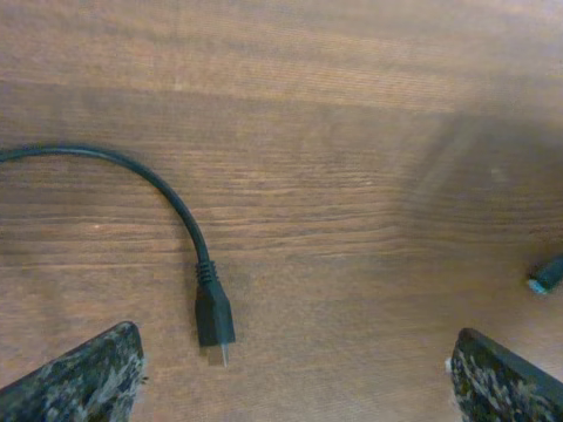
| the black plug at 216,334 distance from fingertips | 4 inches |
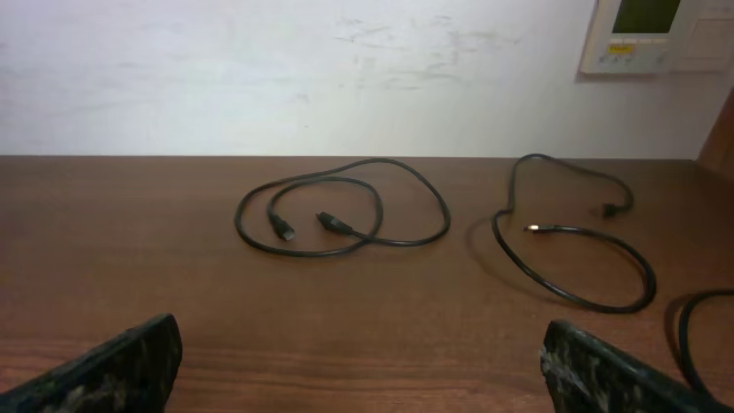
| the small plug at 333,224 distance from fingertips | 13 inches |
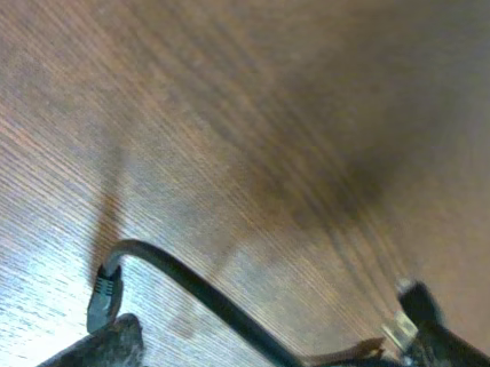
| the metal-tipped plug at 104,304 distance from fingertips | 5 inches |
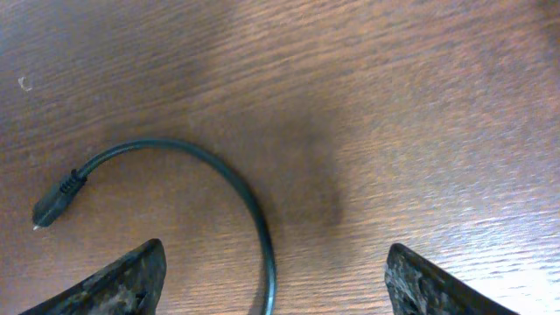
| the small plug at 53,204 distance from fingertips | 6 inches |
